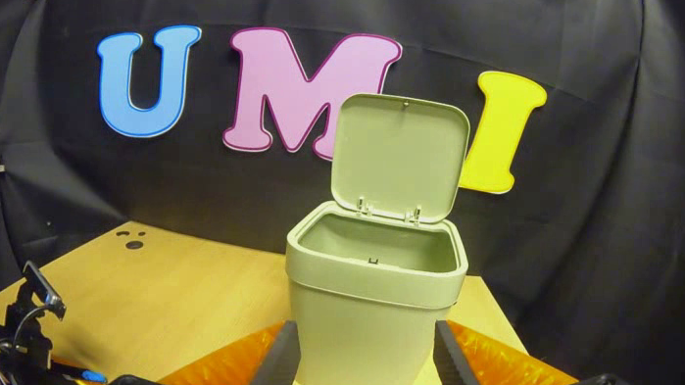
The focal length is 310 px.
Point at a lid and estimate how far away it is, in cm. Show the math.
Position in the image: (400, 143)
Opposite edges: (335, 147), (461, 168)
Size in pixels = sqrt((461 - 335)^2 + (168 - 147)^2) = 128 px
True size: about 19.1 cm
Depth = focal length * true size / size in pixels = 310 * 19.1 / 128 = 46.3 cm
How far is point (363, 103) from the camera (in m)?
0.43
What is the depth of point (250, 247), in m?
0.81
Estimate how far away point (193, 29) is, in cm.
50.7
